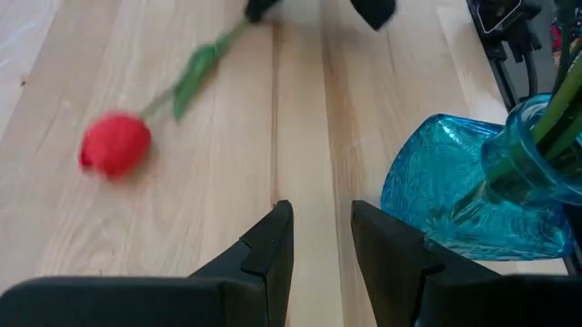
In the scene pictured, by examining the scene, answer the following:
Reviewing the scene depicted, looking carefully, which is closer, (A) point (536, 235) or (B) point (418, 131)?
(A) point (536, 235)

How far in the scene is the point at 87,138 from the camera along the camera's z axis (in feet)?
0.632

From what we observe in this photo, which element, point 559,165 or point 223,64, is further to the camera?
point 223,64

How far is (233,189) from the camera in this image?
0.215m

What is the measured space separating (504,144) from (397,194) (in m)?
0.068

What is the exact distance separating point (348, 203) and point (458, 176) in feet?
0.323

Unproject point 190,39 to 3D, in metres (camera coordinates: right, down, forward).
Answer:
(-0.093, -0.114, 0.263)

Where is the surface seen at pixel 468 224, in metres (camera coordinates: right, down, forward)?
(0.077, 0.026, 0.128)

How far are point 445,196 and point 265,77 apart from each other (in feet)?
0.593

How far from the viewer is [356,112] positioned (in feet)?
0.851

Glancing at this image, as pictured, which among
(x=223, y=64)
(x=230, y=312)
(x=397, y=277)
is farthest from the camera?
(x=223, y=64)

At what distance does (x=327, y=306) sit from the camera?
0.634 feet

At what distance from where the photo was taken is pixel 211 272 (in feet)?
0.197

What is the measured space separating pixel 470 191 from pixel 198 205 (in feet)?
0.540

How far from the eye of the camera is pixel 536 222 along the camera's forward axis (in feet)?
0.418

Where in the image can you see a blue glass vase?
(455, 196)

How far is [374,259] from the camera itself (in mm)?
82

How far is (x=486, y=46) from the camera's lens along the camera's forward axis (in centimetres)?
32.1
